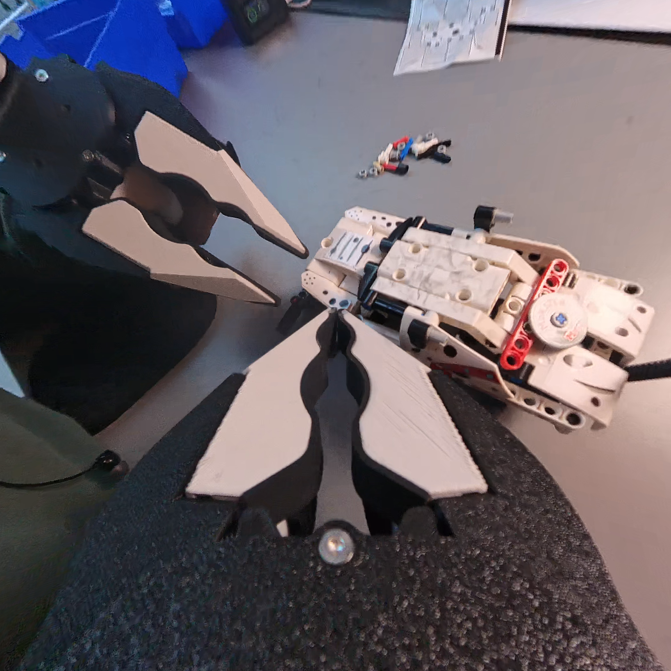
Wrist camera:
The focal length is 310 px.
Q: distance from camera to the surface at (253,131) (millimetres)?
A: 380 mm
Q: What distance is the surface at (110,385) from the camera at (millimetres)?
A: 263 mm
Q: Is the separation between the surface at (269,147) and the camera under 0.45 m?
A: yes
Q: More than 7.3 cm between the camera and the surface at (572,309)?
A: yes
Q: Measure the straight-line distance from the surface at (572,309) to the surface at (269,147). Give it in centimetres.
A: 35.1 cm
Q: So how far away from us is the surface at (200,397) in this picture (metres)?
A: 0.258 m
